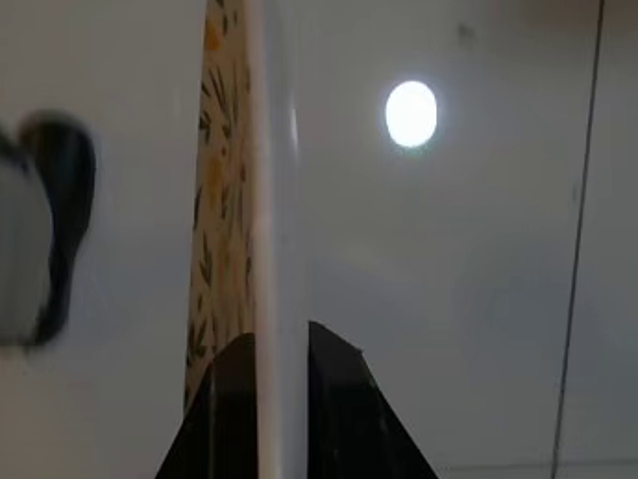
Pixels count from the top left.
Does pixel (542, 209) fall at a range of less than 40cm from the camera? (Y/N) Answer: N
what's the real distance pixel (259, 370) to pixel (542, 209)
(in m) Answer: 0.676m
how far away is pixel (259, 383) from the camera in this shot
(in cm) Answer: 7.9cm
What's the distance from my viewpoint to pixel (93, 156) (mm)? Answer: 599mm
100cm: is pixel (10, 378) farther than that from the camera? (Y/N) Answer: N
